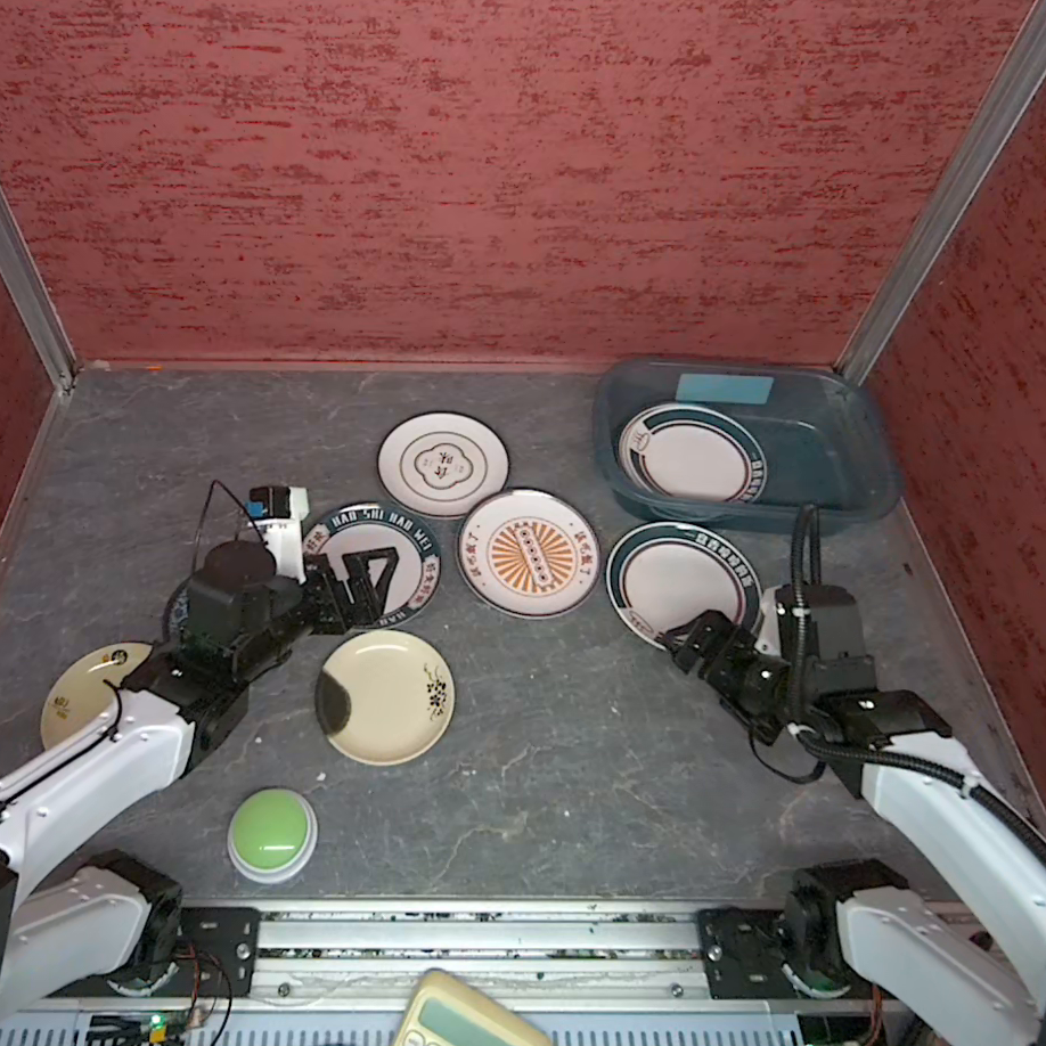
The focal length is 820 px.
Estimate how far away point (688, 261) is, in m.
1.130
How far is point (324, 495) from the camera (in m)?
1.098
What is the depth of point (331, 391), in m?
1.223
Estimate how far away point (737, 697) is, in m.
0.771
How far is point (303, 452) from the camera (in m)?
1.148
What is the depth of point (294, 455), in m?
1.148
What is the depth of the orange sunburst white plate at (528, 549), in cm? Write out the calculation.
Opposite edges: (458, 549), (599, 549)
Real size ≈ 17.8 cm
Size in pixels = 599 - 458 = 141 px
Distance from the camera = focal length * real size / size in pixels = 820 * 17.8 / 141 = 103.5 cm
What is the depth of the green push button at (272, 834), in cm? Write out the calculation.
Opposite edges: (238, 800), (306, 867)
Real size ≈ 9.4 cm
Size in pixels = sqrt((306 - 238)^2 + (867 - 800)^2) = 95 px
Distance from the camera = focal length * real size / size in pixels = 820 * 9.4 / 95 = 81.1 cm
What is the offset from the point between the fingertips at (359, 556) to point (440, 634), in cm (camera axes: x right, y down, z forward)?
8.6, 10.7, 11.8
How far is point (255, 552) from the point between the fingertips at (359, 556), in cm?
18.9
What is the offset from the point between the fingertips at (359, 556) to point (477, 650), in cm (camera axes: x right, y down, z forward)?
12.9, 12.3, 10.7
